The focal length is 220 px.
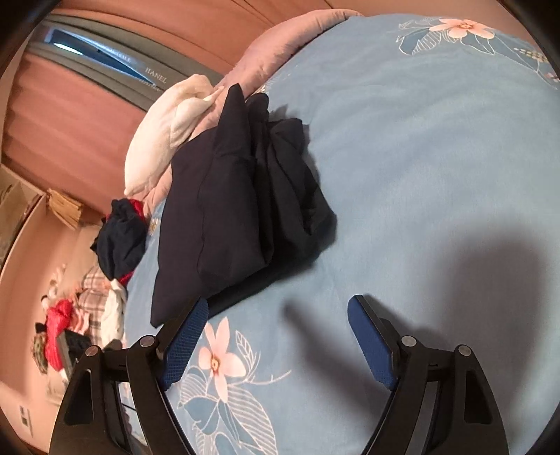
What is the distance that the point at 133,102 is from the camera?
839 millimetres

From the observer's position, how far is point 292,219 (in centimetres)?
14.1

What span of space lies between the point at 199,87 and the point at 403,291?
2.254ft

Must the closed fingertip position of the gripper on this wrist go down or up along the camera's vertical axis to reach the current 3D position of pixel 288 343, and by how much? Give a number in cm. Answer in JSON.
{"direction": "down", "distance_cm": 3.4}

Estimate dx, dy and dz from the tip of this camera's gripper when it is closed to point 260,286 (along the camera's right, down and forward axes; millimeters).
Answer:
(-15, 2, 39)

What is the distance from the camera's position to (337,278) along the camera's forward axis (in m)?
0.131

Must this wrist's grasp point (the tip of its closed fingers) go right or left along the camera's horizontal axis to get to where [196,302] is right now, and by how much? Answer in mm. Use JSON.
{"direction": "left", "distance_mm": 42}

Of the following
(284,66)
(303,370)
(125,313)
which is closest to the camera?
(303,370)

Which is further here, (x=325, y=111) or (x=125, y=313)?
(x=125, y=313)

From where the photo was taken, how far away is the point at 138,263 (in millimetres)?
688

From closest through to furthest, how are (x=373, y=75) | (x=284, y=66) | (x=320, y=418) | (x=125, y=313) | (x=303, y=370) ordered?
(x=320, y=418) < (x=303, y=370) < (x=373, y=75) < (x=284, y=66) < (x=125, y=313)

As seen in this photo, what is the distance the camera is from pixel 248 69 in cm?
44.6

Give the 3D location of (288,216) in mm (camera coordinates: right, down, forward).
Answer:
(7, -14, 142)

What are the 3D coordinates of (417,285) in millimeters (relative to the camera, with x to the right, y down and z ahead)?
(73, 25, 95)

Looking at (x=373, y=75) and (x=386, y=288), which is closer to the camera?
(x=386, y=288)

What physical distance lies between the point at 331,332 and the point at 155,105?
2.452 feet

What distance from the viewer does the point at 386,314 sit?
10.0 cm

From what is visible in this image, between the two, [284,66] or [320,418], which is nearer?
[320,418]

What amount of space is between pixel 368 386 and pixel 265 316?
0.091 m

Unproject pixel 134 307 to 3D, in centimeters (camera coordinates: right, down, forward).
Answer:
(-46.3, 22.2, 55.9)

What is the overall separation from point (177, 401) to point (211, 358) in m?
0.102

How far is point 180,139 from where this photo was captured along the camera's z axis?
1.823ft

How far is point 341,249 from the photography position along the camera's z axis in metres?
0.137

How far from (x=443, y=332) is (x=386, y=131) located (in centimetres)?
15.0

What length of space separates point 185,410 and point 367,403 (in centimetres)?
20.7

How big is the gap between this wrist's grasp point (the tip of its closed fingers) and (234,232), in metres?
0.050

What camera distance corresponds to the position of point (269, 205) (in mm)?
150
